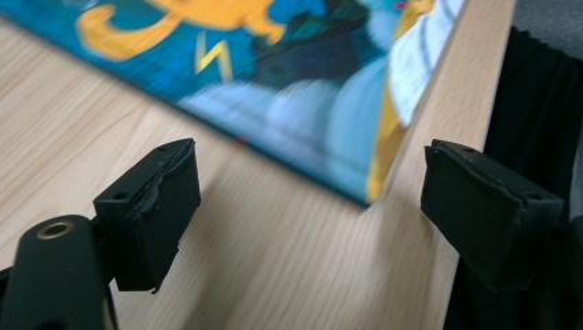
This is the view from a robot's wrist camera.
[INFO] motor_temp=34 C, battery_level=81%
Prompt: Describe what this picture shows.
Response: A colorful illustrated item lies on a light wooden surface, with two black gripper fingers reaching in from the left and right sides.

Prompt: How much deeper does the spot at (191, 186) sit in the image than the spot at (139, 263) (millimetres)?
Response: 23

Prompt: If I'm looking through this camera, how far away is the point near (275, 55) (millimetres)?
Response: 129

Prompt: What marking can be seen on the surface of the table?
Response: The table has a light wood grain with streaky lines.

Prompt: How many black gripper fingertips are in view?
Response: Two

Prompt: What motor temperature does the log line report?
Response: The log line reports a motor temperature of 34 C.

